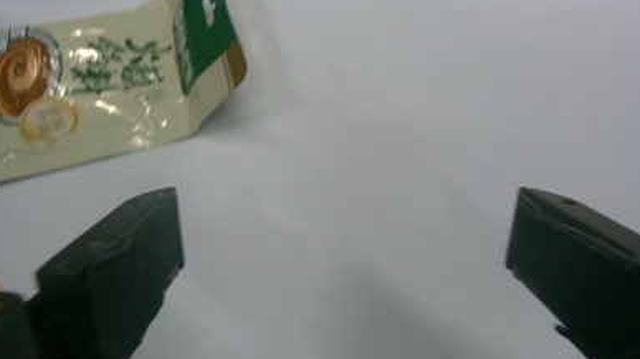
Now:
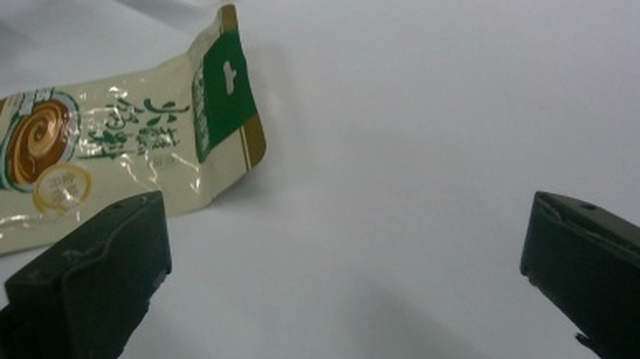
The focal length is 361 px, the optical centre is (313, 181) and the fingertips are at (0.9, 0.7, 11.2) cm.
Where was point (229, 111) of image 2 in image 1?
[210, 42]
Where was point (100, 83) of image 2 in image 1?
[77, 22]
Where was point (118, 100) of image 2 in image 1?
[98, 38]
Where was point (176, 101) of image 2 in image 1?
[157, 41]
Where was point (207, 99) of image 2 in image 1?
[189, 33]
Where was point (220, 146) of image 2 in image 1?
[204, 74]
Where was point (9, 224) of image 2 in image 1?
out of view
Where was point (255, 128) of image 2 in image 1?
[236, 52]
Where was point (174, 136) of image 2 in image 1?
[158, 74]
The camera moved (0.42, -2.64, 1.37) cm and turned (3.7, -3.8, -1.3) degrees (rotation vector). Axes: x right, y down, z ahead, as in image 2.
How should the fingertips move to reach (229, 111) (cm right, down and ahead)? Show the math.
Same point in image 1: (210, 42)
Lens distortion: small
Corrected for the turn = (210, 42) rotated by (-3.7, 3.8, 1.3) degrees = (240, 68)
Shift in y = 68 - 111 = -43 px
Pixels from centre = 68 - 181 = -113 px
Depth = (focal length * move down - pixels from centre * move ahead) / shift = (361 * (-2.64) - (-113) * 1.37) / (-43) = (-953.04 - (-154.81)) / (-43) = -798.23 / (-43) = 18.6 cm
Right of the camera = (x - centre x) * depth / focal length = (229 - 313) * 18.6 / 361 = -4.3 cm
Down from the camera = (y - centre y) * depth / focal length = (111 - 181) * 18.6 / 361 = -3.6 cm
From the fingertips = (right, down, depth) - fingertips = (-4.3, -3.6, 18.6) - (0.9, 0.7, 11.2) = (-5.2, -4.3, 7.4) cm
Would closing now pinch that exact spot? no
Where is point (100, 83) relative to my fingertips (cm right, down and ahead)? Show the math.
Same point in image 1: (77, 22)
Lens distortion: small
Corrected for the turn = (77, 22) rotated by (-3.7, 3.8, 1.3) degrees = (118, 50)
Shift in y = 50 - 83 = -33 px
Pixels from centre = 50 - 181 = -131 px
Depth = (focal length * move down - pixels from centre * move ahead) / shift = (361 * (-2.64) - (-131) * 1.37) / (-33) = (-953.04 - (-179.47)) / (-33) = -773.57 / (-33) = 23.4 cm
Right of the camera = (x - centre x) * depth / focal length = (100 - 313) * 23.4 / 361 = -13.8 cm
Down from the camera = (y - centre y) * depth / focal length = (83 - 181) * 23.4 / 361 = -6.4 cm
From the fingertips = (right, down, depth) - fingertips = (-13.8, -6.4, 23.4) - (0.9, 0.7, 11.2) = (-14.7, -7.1, 12.2) cm
Would closing now pinch that exact spot? no
